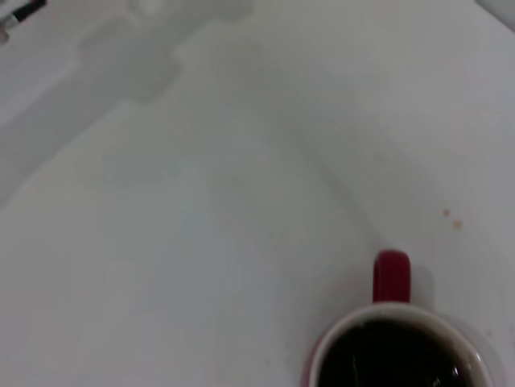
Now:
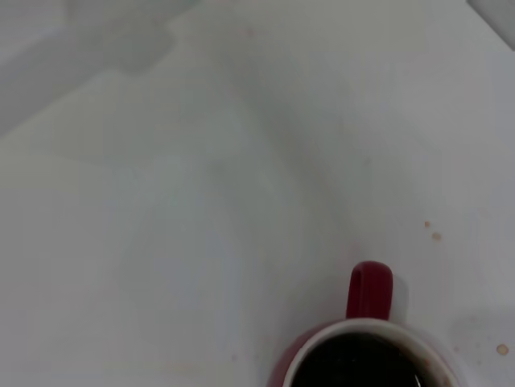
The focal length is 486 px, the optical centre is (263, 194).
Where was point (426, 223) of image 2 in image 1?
[445, 213]
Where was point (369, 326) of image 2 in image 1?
[389, 310]
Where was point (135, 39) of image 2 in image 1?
[147, 69]
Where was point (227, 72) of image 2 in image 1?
[235, 89]
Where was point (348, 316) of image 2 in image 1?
[371, 307]
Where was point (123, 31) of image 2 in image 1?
[135, 63]
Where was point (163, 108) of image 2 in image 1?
[178, 129]
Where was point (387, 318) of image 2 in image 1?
[407, 301]
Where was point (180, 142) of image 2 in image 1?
[196, 159]
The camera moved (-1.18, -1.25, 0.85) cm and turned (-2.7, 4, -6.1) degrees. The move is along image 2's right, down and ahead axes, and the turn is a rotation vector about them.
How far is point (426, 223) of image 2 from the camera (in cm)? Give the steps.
In image 1: (445, 213)
Lens distortion: small
Corrected for the turn = (445, 213) rotated by (2.7, -4, 6.1) degrees = (405, 207)
Parallax in x = 405 - 426 = -21 px
Pixels from centre = 405 - 263 = 142 px
Depth = (focal length · move right - pixels from centre · move ahead) / parallax = (486 · (-1.18) - 142 · 0.85) / (-21) = (-573.48 - 120.7) / (-21) = -694.18 / (-21) = 33.1 cm
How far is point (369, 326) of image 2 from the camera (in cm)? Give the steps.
In image 1: (389, 310)
Lens distortion: small
Corrected for the turn = (389, 310) rotated by (2.7, -4, 6.1) degrees = (341, 295)
Parallax in y = 295 - 326 = -31 px
Pixels from centre = 295 - 194 = 101 px
Depth = (focal length · move down - pixels from centre · move ahead) / parallax = (486 · (-1.25) - 101 · 0.85) / (-31) = (-607.5 - 85.85) / (-31) = -693.35 / (-31) = 22.4 cm
